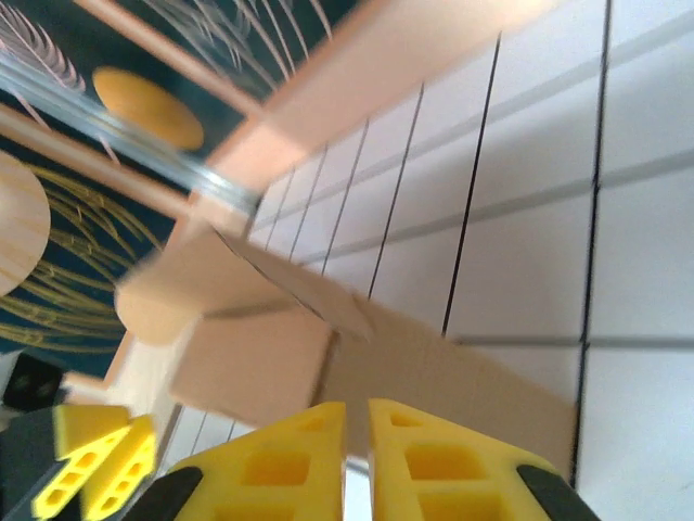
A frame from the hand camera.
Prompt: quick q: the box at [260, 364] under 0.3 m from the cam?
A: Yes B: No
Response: A

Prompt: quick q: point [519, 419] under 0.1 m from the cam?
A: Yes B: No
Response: B

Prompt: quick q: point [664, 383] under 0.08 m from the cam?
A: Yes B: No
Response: B

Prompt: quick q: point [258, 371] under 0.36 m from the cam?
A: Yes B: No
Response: A

